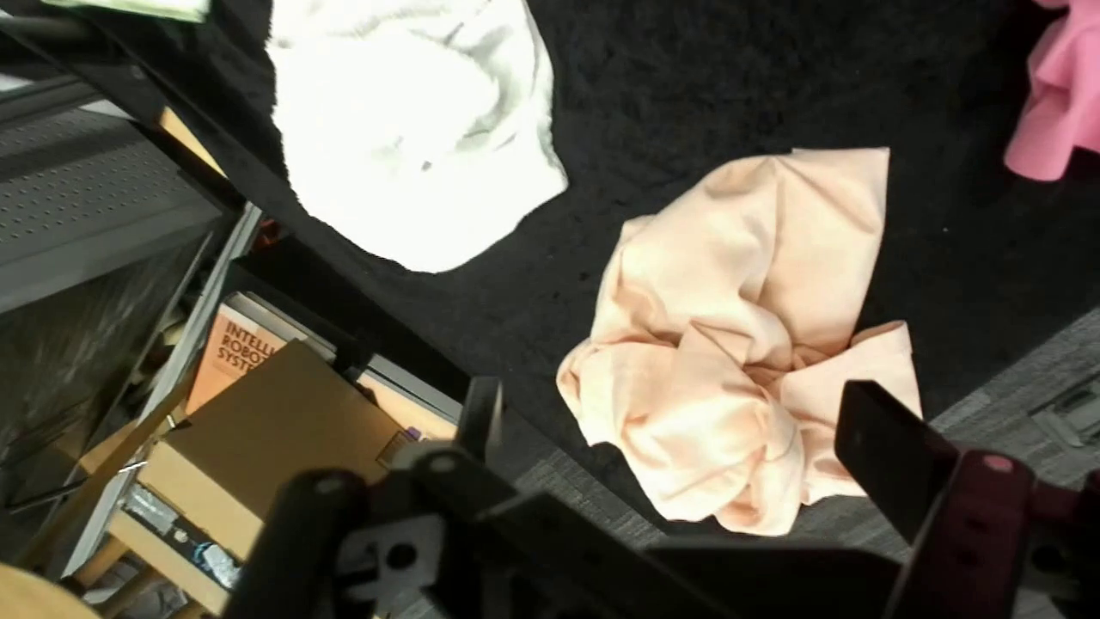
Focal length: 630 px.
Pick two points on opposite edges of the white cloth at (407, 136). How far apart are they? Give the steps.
True size ≈ 17.0 cm
Endpoints: (282, 136), (550, 136)
Size in the image = 550 − 282 = 268 px
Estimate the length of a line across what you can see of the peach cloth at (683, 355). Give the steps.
True size ≈ 22.4 cm
Endpoints: (558, 371), (905, 328)
Size in the image = √((905 − 558)² + (371 − 328)²) = 350 px
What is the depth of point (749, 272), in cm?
35.2
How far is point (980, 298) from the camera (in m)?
0.379
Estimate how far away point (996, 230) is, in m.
0.363
